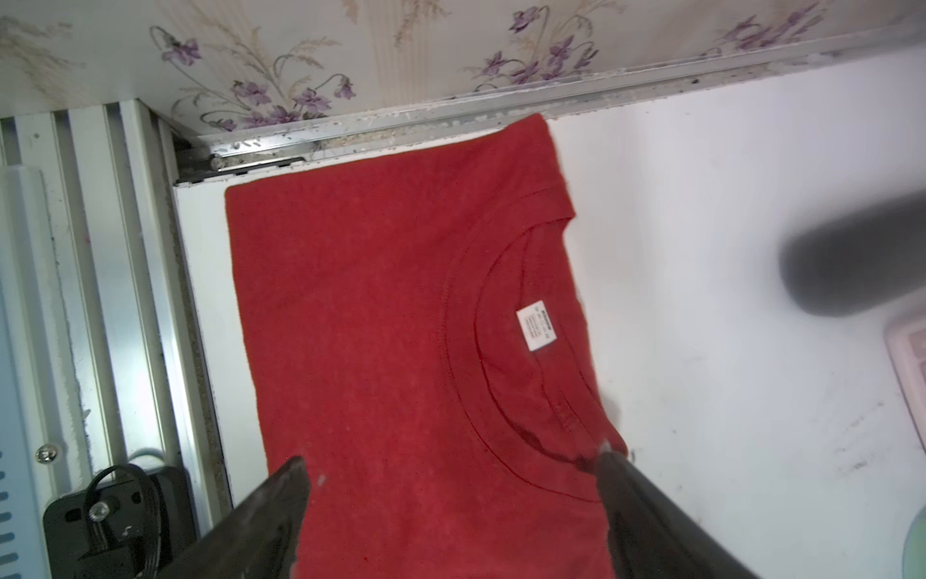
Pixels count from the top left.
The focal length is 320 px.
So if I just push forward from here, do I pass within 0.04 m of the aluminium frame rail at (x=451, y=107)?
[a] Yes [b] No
b
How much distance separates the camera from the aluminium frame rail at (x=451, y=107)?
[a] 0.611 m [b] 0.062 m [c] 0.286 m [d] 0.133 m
c
